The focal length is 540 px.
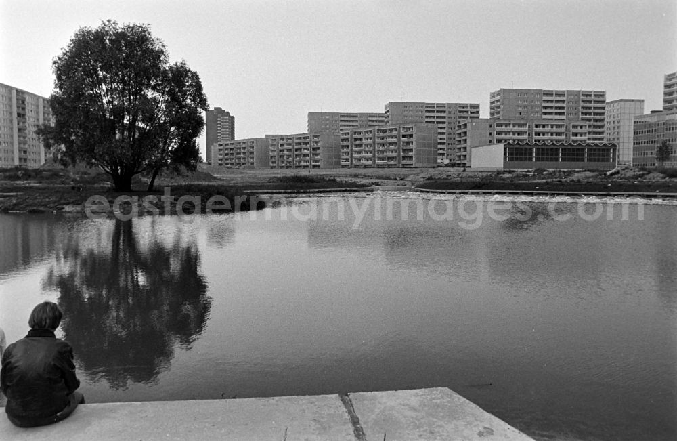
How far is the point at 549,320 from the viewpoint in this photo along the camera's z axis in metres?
8.57

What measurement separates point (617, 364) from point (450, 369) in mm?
2100

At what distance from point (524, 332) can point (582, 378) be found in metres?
1.66

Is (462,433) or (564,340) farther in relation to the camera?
(564,340)

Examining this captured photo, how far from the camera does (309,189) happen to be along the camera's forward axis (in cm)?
6931

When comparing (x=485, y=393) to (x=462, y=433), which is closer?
(x=462, y=433)

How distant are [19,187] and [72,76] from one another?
32.9 feet

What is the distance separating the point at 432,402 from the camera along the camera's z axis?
490 centimetres

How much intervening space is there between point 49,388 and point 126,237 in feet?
56.8

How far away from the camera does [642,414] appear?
5.39 m

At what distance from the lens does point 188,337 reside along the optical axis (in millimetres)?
7773

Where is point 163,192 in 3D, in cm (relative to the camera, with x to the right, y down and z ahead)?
(-1311, -213, 4044)

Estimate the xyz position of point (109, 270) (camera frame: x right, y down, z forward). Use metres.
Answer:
(-5.63, 1.23, 13.25)

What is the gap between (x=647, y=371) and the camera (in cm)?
644

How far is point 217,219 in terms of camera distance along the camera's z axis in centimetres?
2838

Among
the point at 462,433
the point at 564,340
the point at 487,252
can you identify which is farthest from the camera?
the point at 487,252

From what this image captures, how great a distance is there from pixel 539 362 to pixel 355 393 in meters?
2.85

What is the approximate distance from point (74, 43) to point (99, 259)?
27986 millimetres

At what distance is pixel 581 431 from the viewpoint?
5047mm

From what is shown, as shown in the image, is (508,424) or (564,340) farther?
(564,340)

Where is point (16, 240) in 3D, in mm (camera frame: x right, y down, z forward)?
(-11660, 736, 19547)

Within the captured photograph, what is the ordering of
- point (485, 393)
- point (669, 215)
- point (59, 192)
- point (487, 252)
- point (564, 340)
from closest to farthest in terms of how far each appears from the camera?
point (485, 393) → point (564, 340) → point (487, 252) → point (669, 215) → point (59, 192)

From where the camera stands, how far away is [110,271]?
13156 millimetres
